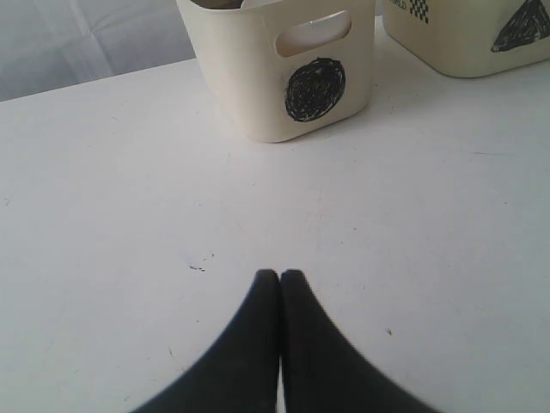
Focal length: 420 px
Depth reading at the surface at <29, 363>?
29.7 centimeters.
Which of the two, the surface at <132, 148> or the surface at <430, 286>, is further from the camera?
The surface at <132, 148>.
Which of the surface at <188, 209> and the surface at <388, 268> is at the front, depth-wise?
The surface at <388, 268>.
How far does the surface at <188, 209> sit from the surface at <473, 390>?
27.2 centimeters.
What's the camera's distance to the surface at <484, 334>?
25.9 centimeters.
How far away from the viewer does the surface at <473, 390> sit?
23.4 centimeters.
